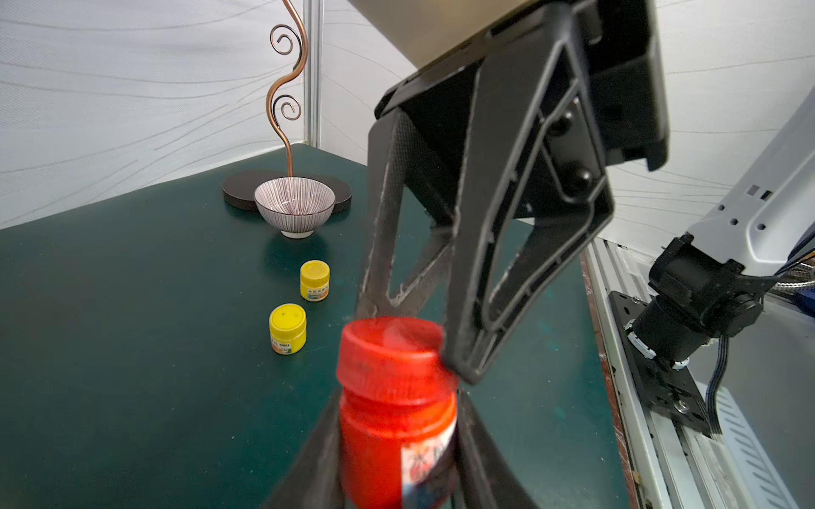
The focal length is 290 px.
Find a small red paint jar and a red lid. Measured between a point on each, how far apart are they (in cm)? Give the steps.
Small red paint jar: pixel (397, 401), depth ~ 6.8 cm
Red lid: pixel (392, 370), depth ~ 6.9 cm
Offset in the image plane ~ 0.7 cm
Depth offset = 6.9 - 6.8 = 0.1 cm
Straight-line distance = sqrt(offset in the image plane**2 + depth offset**2) = sqrt(0.7**2 + 0.1**2) = 0.7 cm
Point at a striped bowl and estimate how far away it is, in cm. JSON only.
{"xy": [295, 200], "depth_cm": 45.6}
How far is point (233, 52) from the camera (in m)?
0.531
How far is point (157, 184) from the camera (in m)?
0.473
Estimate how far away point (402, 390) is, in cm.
6.8
